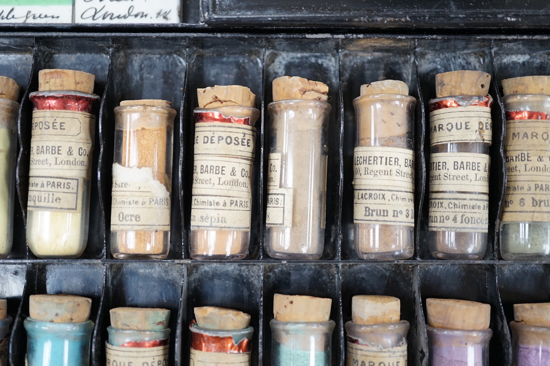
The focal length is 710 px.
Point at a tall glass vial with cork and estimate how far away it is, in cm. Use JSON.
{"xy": [61, 163], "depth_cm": 23.8}
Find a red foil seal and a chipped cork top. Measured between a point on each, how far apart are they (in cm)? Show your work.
Red foil seal: at (64, 101), depth ≈ 24.1 cm
Chipped cork top: at (225, 96), depth ≈ 24.1 cm
Difference in the image plane ≈ 5.5 cm
Depth difference = 24.1 − 24.1 = 0.0 cm
Total distance = √(difference in the image plane² + depth difference²) = √(5.5² + 0.0²) = 5.5 cm
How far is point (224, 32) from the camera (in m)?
0.246
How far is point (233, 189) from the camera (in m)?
0.238
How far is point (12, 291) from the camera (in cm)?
25.7
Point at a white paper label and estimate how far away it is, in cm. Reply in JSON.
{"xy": [59, 160], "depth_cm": 23.8}
